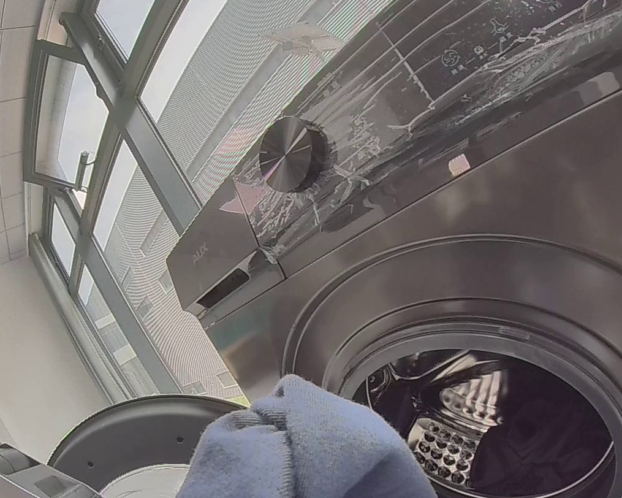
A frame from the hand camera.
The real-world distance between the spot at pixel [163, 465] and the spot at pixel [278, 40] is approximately 1.26 metres.
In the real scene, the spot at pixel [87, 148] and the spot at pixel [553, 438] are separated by 2.71 metres, point to point.
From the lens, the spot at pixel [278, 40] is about 1.06 metres away.
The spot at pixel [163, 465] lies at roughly 0.30 metres from the camera.
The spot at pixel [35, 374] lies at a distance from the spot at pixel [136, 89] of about 3.12 metres.
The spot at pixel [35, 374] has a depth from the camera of 2.48 metres.
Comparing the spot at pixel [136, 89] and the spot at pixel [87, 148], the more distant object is the spot at pixel [87, 148].
